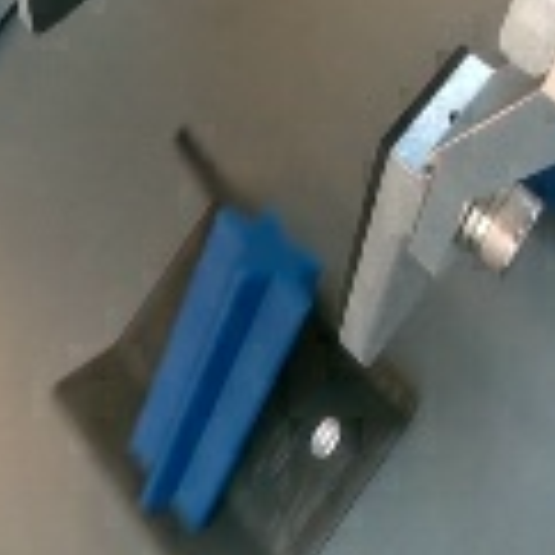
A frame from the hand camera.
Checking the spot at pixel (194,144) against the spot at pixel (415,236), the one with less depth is the spot at pixel (415,236).
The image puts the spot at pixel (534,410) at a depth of thirty-two centimetres.
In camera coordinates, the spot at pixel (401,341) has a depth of thirty-three centimetres.
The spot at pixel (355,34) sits thirty-six centimetres from the camera.
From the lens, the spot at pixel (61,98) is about thirty-eight centimetres away.
